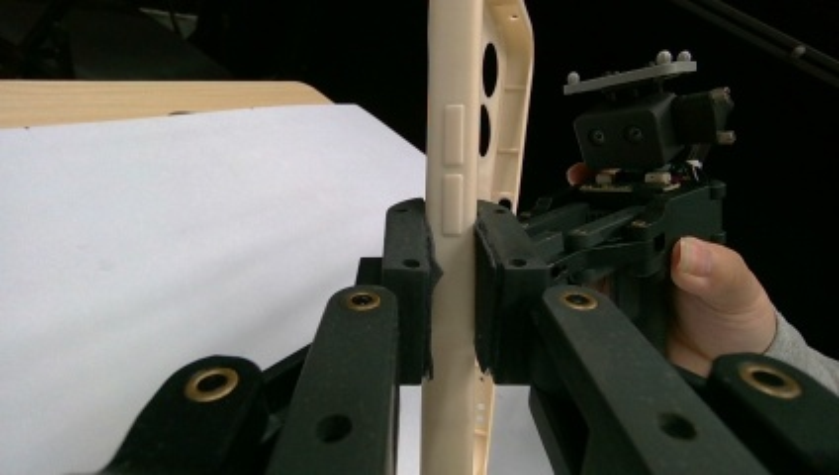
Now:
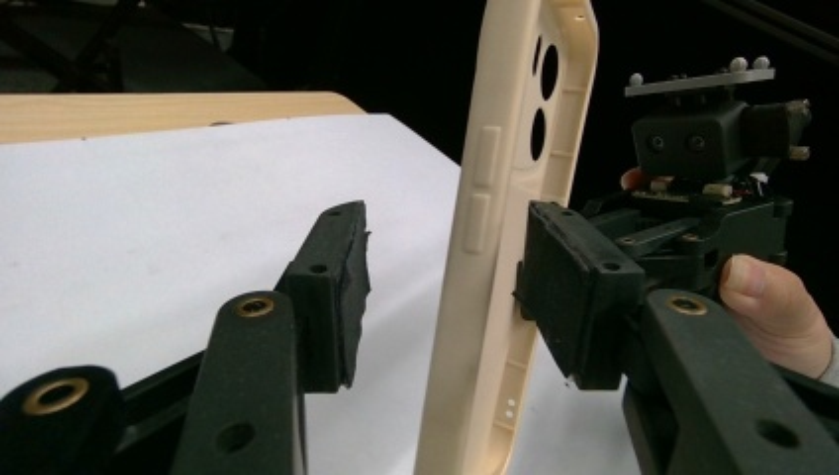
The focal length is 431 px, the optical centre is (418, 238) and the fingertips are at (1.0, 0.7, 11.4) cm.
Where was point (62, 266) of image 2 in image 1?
[4, 262]
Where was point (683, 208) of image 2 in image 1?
[628, 198]
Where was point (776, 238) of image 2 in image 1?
[715, 219]
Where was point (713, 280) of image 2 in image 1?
[663, 263]
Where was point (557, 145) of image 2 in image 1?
[502, 142]
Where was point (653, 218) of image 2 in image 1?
[602, 209]
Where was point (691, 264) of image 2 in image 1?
[641, 249]
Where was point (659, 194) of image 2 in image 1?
[605, 186]
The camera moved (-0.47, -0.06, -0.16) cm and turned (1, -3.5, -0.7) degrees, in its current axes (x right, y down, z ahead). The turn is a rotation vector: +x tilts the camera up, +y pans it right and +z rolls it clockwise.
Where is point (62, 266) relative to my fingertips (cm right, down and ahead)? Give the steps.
Match in image 1: (4, 262)
Lens distortion: small, but there's too little parallax to triangulate reliably
Depth ≈ 24.3 cm
Right of the camera ≈ -20.4 cm
Down from the camera ≈ 1.6 cm
Offset = (right, down, depth) - fingertips = (-20.4, 1.6, 24.3) - (1.0, 0.7, 11.4) = (-21.4, 0.9, 12.9) cm
Would closing now pinch that exact spot? no
